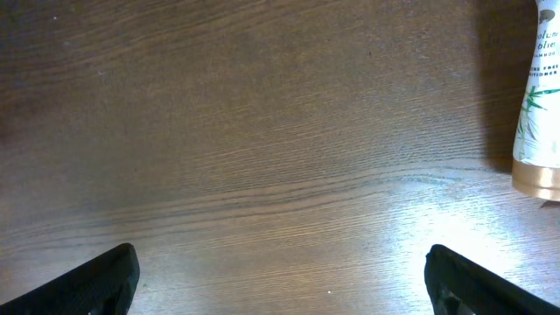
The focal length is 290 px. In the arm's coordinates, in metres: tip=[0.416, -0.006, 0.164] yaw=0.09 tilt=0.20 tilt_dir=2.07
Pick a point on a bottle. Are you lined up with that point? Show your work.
Bottle: at (535, 173)
Where the gripper would land: (293, 149)
Error right in the image ≈ 0.181 m
Error up in the image ≈ -0.006 m
Image right, in the arm's axes = (cos(yaw), sin(yaw)) = (cos(0.09), sin(0.09)) = (0.996, 0.090)
Image up, in the arm's axes = (-sin(yaw), cos(yaw)) = (-0.090, 0.996)
Move = error right × image right + error up × image up = 0.181 × (0.996, 0.090) + (-0.006) × (-0.090, 0.996) = (0.181, 0.010) m
Goal = tip + move = (0.416, -0.006) + (0.181, 0.010) = (0.597, 0.004) m
Length of the move = √(0.181² + 0.010²) = 0.181 m
Lined up (within 0.02 m)? 0.181 ≥ 0.02, so no
